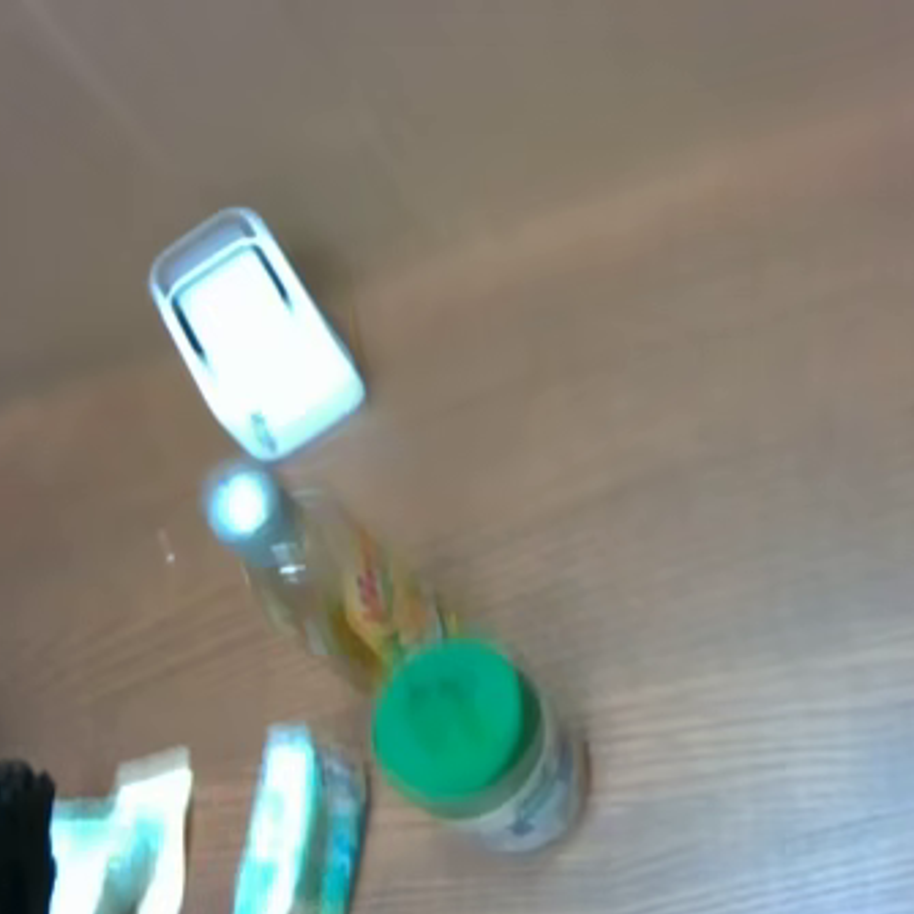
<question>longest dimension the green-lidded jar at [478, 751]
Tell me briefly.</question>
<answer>About 98 millimetres.</answer>
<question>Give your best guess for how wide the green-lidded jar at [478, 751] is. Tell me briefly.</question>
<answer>I'd put it at 61 millimetres.</answer>
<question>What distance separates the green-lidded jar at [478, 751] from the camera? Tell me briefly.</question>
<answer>331 millimetres or so.</answer>
